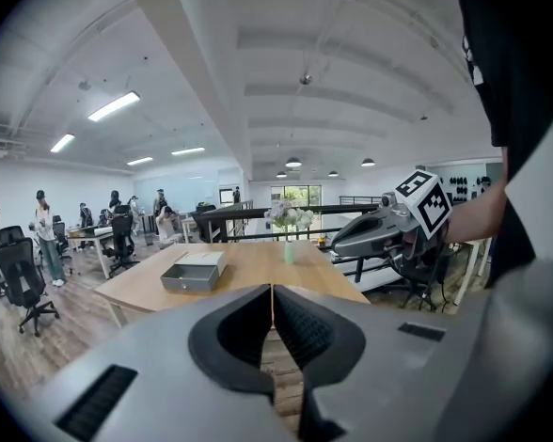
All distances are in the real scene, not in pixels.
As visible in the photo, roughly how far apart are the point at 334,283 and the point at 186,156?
6.616 meters

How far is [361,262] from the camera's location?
4.777 feet

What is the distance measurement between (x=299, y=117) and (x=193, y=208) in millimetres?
5160

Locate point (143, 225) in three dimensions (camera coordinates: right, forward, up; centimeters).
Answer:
(-547.1, 454.9, -21.0)

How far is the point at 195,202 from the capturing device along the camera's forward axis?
206.61 inches

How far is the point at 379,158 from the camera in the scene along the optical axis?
5.471 m

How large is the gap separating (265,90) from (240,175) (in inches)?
131.29

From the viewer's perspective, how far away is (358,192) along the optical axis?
21.792 ft

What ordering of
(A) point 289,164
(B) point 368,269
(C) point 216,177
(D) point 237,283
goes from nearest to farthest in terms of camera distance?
(D) point 237,283 < (B) point 368,269 < (A) point 289,164 < (C) point 216,177

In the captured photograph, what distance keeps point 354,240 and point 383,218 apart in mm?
69

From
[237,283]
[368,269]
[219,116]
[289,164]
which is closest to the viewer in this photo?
[237,283]

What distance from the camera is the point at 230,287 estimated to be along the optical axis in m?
0.561

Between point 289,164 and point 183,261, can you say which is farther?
point 289,164

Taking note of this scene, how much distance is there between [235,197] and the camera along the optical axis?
5553mm

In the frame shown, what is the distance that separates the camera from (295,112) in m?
3.632

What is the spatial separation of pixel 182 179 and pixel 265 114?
410.1 centimetres

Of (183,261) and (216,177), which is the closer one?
(183,261)

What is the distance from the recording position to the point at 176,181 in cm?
502.1

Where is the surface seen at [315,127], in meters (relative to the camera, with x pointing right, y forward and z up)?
(1.416, 4.443, 3.342)

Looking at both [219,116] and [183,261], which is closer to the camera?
[183,261]

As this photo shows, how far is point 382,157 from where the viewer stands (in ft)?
17.572

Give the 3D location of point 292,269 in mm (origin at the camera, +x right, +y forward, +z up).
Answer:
(79, 704, -247)

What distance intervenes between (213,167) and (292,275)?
5.846 meters
